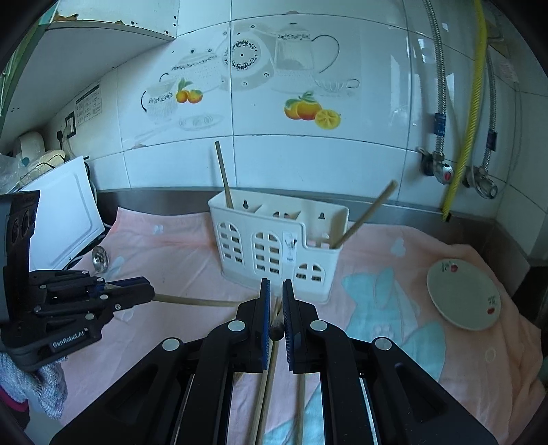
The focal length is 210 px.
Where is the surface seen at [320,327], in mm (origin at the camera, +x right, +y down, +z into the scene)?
(19, 38, 78)

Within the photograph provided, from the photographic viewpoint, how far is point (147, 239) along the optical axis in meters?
0.453

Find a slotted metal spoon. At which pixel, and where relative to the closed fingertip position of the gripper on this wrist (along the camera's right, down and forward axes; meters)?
[99, 257], offset (-0.396, 0.019, 0.225)

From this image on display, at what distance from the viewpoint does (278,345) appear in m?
0.253

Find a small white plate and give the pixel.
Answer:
[462,298]

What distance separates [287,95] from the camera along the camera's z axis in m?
0.312

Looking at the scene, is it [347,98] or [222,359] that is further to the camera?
[347,98]

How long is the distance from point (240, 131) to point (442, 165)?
37.1 centimetres

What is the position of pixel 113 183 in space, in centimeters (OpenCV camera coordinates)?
(-48.2, -14.8, 48.9)

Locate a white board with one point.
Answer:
(61,219)

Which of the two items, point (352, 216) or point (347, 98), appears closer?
point (347, 98)

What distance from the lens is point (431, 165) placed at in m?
0.299

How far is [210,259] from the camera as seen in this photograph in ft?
1.325

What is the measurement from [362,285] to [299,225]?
18.8cm

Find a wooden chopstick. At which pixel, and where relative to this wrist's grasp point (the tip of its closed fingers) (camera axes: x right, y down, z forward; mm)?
[195,302], offset (-129, 77, 185)

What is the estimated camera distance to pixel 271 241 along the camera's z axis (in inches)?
10.88

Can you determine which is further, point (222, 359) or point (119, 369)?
point (119, 369)

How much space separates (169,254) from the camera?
415 millimetres

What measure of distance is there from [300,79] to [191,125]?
0.762 feet

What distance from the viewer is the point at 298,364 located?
6.7cm

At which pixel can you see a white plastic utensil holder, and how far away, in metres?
(274, 250), 0.283 metres

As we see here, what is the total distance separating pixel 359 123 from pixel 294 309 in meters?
0.346
